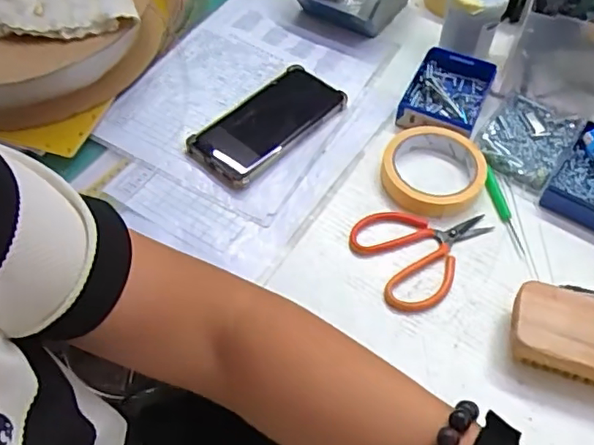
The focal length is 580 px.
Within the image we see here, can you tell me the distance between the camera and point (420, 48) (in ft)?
2.307

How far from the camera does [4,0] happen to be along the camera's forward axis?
57.6 cm

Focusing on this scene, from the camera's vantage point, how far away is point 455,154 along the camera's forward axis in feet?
1.910

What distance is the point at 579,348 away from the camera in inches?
16.87

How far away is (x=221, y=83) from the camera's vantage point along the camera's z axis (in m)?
0.661

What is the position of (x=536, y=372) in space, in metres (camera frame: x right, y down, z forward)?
(0.186, 0.116, 0.454)

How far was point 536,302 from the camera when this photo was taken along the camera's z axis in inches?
17.65

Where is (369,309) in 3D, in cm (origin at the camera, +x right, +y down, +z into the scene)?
(5.9, 7.2, 48.2)

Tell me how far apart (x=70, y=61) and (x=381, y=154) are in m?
0.325

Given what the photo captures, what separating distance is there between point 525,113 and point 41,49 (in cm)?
49.7

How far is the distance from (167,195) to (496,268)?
311mm

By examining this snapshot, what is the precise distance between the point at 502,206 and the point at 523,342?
0.157 meters

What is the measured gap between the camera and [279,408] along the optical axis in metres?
0.354

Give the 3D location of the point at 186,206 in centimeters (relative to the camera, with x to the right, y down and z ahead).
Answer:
(-10.5, -1.5, 55.6)

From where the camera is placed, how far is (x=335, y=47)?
2.333 feet

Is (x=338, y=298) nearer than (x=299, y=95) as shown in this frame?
Yes

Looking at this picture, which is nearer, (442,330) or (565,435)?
(565,435)

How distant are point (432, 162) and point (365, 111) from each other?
0.102 meters

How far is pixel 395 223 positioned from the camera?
53.9 centimetres

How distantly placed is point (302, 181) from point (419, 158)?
0.124m

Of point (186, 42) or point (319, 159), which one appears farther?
point (186, 42)

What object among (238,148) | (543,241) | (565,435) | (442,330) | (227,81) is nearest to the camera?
(565,435)

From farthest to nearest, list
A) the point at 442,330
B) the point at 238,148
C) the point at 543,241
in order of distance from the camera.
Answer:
the point at 238,148, the point at 543,241, the point at 442,330
